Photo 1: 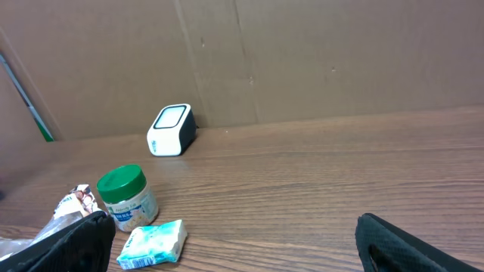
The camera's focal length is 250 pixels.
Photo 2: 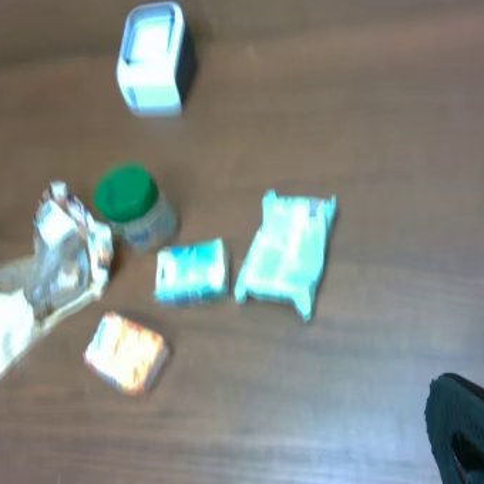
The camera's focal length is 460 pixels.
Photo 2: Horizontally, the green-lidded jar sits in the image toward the left.
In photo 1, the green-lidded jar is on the left.
